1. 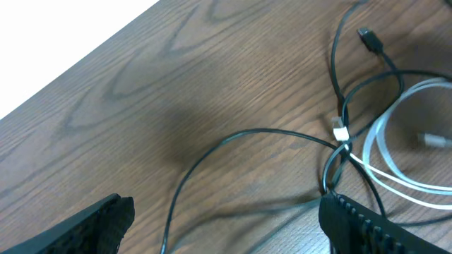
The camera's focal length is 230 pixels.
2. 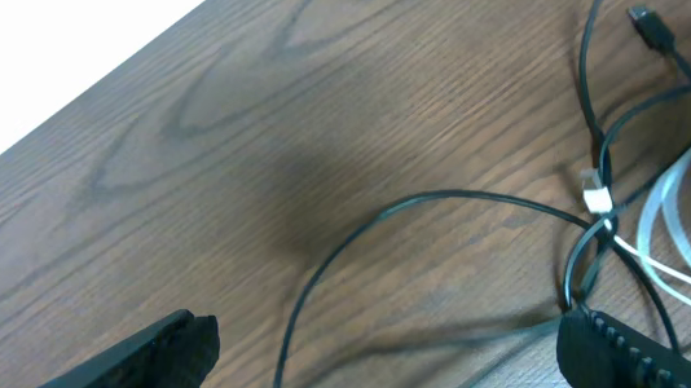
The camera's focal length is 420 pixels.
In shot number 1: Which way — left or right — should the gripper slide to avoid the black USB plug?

left

